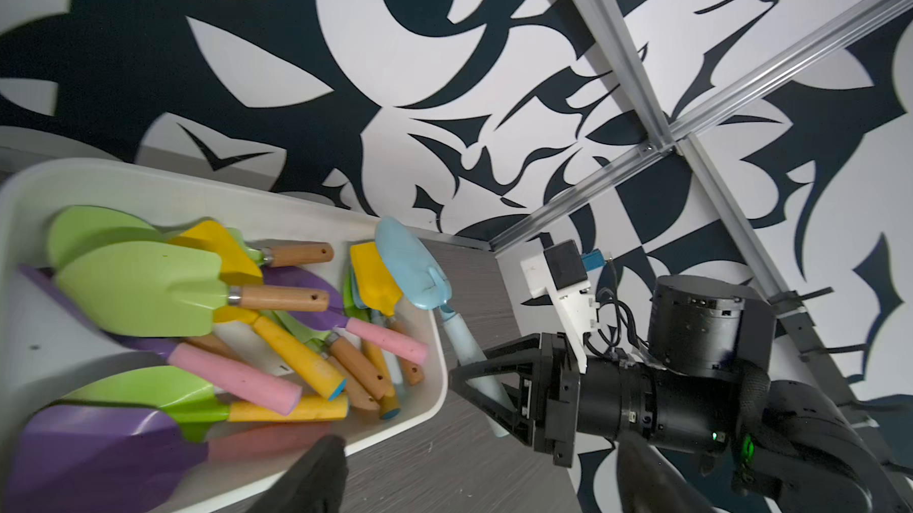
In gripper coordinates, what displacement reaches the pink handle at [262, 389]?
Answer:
Go 17.7 cm left, 12.9 cm down and 14.7 cm forward.
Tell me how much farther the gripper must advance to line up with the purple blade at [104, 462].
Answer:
Still 8.6 cm.
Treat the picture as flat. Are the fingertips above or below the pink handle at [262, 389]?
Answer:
The fingertips appear below the pink handle at [262, 389] in the picture.
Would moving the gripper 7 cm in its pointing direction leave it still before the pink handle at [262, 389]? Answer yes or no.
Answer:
Yes.
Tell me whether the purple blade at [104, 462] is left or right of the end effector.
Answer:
Left, I think.
